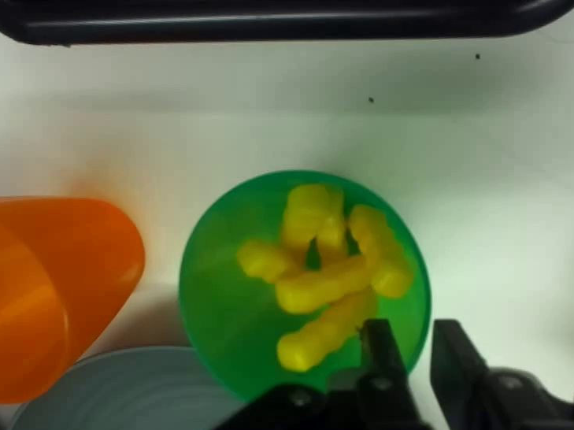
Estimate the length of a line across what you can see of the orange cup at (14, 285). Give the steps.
Real size ≈ 7.8 cm
Edges: (14, 198), (14, 402)
Apparent size = 402 - 198 = 204 px
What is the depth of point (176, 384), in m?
0.293
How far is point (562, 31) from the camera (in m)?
0.206
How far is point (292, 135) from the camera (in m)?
0.243
